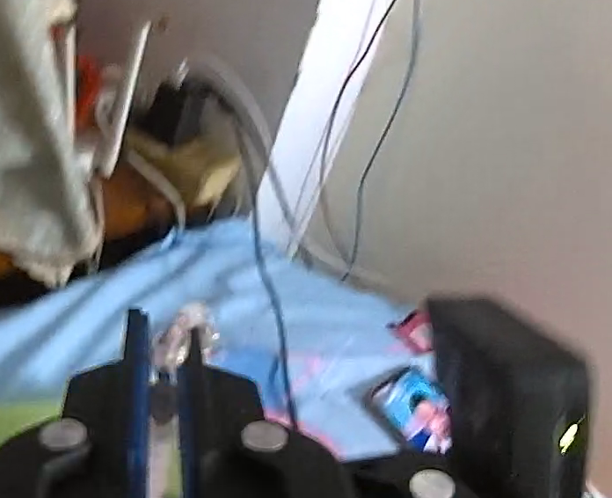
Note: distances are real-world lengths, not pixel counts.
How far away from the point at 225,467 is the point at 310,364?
1.265ft

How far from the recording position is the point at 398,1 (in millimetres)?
557

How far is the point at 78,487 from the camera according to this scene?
69 mm

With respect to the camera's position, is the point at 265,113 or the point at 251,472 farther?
the point at 265,113

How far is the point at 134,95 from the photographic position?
563 mm

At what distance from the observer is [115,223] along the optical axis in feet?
1.594

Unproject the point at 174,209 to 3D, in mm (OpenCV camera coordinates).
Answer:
(-133, -40, 537)

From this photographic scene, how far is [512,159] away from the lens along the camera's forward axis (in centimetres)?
54.6

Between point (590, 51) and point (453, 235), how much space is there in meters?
0.254

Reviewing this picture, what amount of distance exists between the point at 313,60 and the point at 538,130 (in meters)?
0.246

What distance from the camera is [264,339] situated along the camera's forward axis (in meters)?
0.473

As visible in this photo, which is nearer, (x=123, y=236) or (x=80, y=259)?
(x=80, y=259)

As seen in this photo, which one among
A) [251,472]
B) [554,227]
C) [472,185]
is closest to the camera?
[251,472]

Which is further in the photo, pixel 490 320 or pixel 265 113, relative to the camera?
pixel 265 113

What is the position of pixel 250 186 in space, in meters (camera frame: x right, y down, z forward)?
(-0.059, -0.066, 0.570)

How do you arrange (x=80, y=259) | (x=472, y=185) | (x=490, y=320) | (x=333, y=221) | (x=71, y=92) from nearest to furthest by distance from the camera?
(x=490, y=320) < (x=71, y=92) < (x=80, y=259) < (x=472, y=185) < (x=333, y=221)

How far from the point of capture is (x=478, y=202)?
0.580 m

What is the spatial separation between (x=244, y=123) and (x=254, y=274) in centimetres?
15.0

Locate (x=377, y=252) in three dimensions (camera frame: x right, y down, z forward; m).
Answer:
(0.089, 0.005, 0.666)

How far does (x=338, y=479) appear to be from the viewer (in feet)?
0.242

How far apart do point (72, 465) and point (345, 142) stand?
60.8 centimetres

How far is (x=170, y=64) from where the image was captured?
1.919 ft

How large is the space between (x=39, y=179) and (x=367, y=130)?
1.269ft
